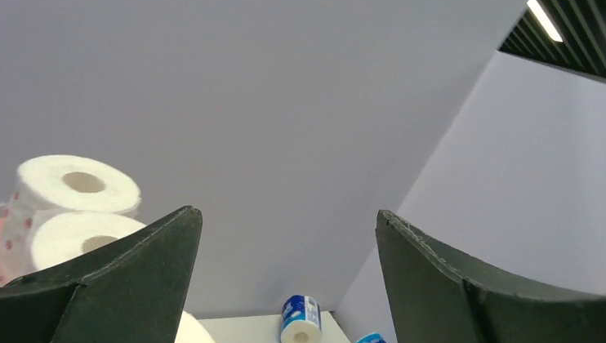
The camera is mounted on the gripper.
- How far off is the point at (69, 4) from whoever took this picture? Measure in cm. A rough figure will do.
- In camera coordinates, the point at (69, 4) has a depth of 48 centimetres.
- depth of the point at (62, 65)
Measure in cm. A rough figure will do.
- Measured from the camera, the point at (62, 65) is 51 centimetres away.
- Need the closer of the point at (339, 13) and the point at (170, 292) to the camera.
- Of the two, the point at (339, 13) and the point at (170, 292), the one nearest the camera is the point at (170, 292).
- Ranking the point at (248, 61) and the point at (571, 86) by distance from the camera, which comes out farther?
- From the camera's viewpoint, the farther of the point at (248, 61) and the point at (571, 86) is the point at (571, 86).
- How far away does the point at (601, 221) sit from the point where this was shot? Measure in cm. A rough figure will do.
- The estimated depth of the point at (601, 221) from the camera is 73 centimetres.
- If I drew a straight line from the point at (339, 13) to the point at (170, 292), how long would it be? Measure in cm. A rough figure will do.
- Taking depth into account, the point at (339, 13) and the point at (170, 292) are 68 centimetres apart.
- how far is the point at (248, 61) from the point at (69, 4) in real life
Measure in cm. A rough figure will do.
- The estimated distance from the point at (248, 61) to the point at (69, 4) is 28 centimetres.
